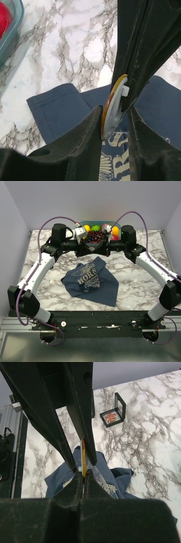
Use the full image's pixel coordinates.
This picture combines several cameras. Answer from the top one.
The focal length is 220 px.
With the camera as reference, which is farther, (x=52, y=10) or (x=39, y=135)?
(x=52, y=10)

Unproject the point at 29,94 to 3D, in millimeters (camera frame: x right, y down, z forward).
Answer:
(-118, 7, 459)

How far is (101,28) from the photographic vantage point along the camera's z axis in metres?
0.518

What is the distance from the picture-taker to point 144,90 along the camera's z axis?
44.6 centimetres

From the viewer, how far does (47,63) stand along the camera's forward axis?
1.589ft

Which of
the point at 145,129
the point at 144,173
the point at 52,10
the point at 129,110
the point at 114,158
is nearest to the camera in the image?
the point at 144,173

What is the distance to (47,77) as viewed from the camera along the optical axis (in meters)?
0.472

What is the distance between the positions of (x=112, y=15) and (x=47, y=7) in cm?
15.5

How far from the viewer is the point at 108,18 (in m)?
0.528

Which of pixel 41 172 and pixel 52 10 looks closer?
pixel 41 172

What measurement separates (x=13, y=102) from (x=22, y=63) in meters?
0.086

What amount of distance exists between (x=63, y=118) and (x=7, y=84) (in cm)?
13.7

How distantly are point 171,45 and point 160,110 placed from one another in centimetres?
30.3

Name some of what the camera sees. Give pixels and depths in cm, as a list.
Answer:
- teal bin (10, 30): 41.4 cm
- dark blue garment (179, 115): 43.4 cm
- brooch (111, 112): 13.1 cm

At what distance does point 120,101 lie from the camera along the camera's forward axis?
14.0 centimetres

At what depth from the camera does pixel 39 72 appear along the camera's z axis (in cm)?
47.7

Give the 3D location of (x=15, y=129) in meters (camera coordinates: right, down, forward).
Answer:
(-0.138, 0.073, 0.435)

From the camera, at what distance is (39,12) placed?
0.534 meters
